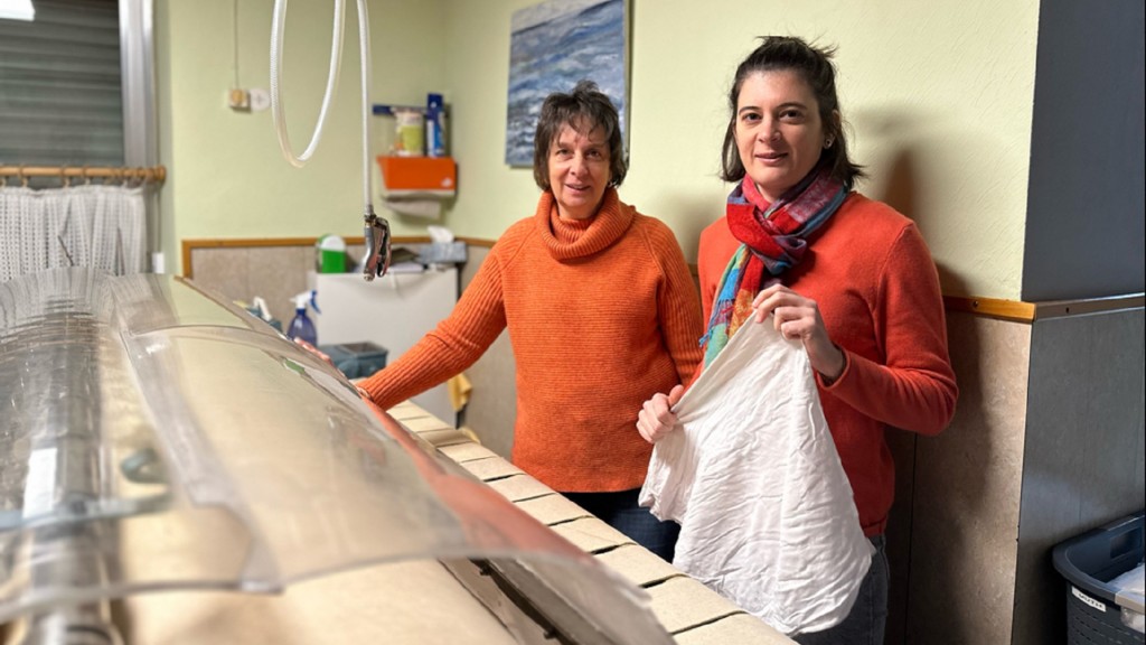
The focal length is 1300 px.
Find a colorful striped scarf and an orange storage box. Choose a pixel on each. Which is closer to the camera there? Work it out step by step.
Colorful striped scarf: at (767, 245), depth ≈ 222.6 cm
Orange storage box: at (419, 176), depth ≈ 415.1 cm
Comparison: 222.6 < 415.1
Closer to the camera: colorful striped scarf
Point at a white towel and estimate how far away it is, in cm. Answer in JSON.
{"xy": [760, 487], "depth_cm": 210.6}
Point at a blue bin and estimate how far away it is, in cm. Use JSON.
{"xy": [356, 358], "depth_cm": 344.6}
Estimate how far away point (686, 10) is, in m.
2.952
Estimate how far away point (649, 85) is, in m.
3.104
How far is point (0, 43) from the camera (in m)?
3.819
